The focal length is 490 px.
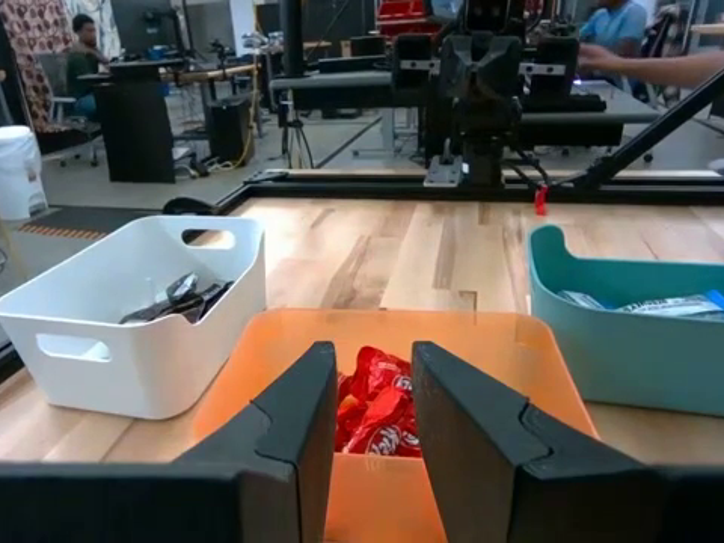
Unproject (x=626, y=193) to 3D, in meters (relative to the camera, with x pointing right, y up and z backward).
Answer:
(0.356, 0.105, -0.681)

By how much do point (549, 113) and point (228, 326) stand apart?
85.2cm

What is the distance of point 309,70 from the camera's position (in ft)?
4.027

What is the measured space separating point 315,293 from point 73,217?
3733 mm

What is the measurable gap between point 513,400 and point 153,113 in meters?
4.580

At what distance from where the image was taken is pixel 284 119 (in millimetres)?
1176

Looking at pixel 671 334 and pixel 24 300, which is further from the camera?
pixel 24 300

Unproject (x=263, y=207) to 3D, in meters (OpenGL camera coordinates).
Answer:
(-0.153, 0.098, -0.743)

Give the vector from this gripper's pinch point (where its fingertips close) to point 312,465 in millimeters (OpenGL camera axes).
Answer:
(-10, -8, 40)

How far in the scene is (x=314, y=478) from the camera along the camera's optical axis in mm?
71

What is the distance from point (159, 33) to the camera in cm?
439.7

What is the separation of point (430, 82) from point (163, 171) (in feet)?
13.733

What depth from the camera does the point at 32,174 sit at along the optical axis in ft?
11.561

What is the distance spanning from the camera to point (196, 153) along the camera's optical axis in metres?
4.649

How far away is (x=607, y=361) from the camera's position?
0.302 m

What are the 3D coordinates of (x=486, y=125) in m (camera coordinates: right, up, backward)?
(0.164, 0.194, -0.663)

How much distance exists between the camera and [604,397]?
31.9 cm

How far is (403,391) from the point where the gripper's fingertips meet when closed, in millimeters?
193

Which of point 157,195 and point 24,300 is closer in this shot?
point 24,300

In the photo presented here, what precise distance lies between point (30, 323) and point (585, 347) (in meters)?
0.344

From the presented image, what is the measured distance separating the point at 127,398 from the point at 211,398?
110 millimetres

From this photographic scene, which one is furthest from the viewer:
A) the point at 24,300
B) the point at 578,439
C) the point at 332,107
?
the point at 332,107

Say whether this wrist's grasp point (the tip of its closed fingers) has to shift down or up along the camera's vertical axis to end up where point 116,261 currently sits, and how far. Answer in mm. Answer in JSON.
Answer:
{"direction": "up", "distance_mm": 29}

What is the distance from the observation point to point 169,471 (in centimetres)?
3.5

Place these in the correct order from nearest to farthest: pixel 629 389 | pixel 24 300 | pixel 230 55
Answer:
1. pixel 629 389
2. pixel 24 300
3. pixel 230 55

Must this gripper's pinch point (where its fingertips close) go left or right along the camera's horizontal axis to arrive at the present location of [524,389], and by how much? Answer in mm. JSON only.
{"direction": "right", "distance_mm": 99}

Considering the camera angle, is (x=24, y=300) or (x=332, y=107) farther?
(x=332, y=107)
